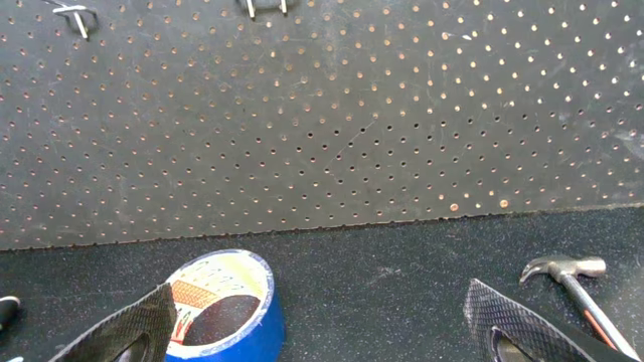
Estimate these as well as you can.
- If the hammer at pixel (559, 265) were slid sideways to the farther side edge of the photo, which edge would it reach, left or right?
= left
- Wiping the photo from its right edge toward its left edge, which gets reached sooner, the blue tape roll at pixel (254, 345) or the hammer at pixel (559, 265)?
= the hammer
